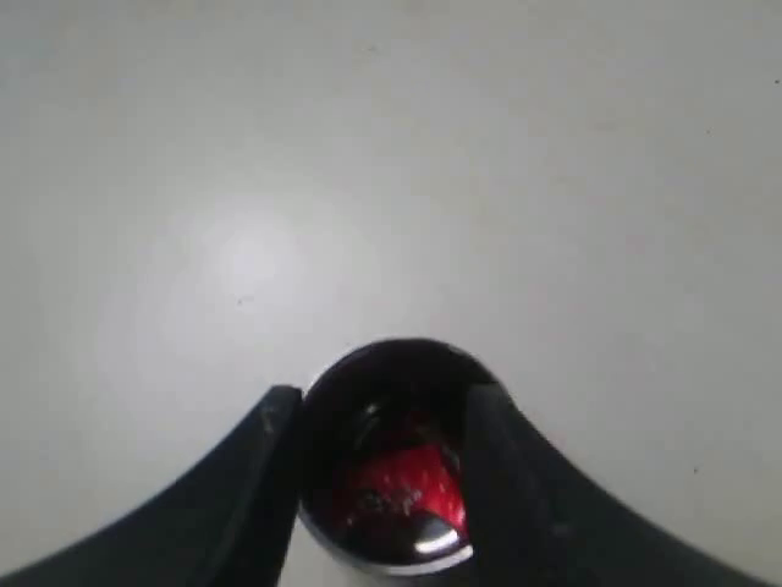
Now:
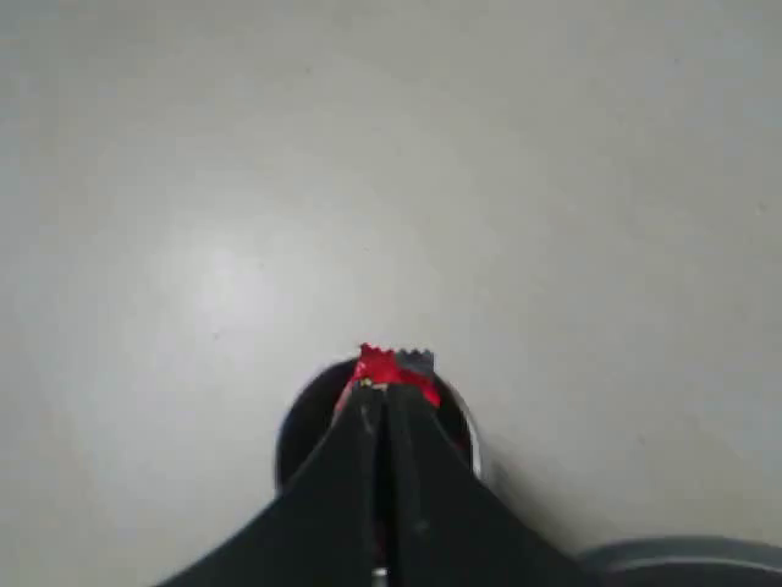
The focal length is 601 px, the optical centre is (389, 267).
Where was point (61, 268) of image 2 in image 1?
[86, 216]
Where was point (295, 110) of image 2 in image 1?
[348, 80]
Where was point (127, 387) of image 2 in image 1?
[139, 348]
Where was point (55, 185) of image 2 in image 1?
[90, 130]
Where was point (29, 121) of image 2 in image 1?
[72, 63]
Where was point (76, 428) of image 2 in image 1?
[80, 385]
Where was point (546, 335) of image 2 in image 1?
[599, 349]
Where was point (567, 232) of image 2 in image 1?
[632, 240]
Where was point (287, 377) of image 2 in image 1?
[309, 359]
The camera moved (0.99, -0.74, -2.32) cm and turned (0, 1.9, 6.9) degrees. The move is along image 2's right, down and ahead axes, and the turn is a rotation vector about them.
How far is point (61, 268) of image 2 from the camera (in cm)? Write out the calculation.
In image 1: (86, 216)
Lens distortion: small
Without the rotation = (86, 216) rotated by (0, -1.9, -6.9) degrees = (57, 254)
Parallax in y = 254 − 268 = -14 px
Pixels from centre = 254 − 267 = -13 px
Depth = (focal length × move down − pixels from centre × move ahead) ÷ parallax = (601 × (-0.74) − (-13) × (-2.32)) ÷ (-14) = (-444.74 − 30.16) ÷ (-14) = -474.9 ÷ (-14) = 33.9 cm
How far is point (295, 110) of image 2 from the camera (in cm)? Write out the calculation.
In image 1: (348, 80)
Lens distortion: small
Without the rotation = (348, 80) rotated by (0, -1.9, -6.9) degrees = (306, 87)
Parallax in y = 87 − 110 = -23 px
Pixels from centre = 87 − 267 = -180 px
Depth = (focal length × move down − pixels from centre × move ahead) ÷ parallax = (601 × (-0.74) − (-180) × (-2.32)) ÷ (-23) = (-444.74 − 417.6) ÷ (-23) = -862.34 ÷ (-23) = 37.5 cm
